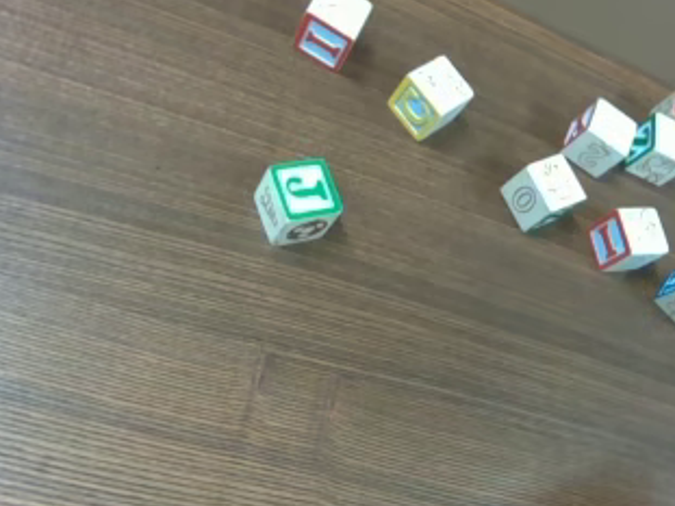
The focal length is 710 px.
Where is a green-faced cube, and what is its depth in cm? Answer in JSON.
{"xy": [300, 203], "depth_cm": 33.0}
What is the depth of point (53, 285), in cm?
30.5
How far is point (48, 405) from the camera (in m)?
0.289
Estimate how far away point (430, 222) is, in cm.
39.2
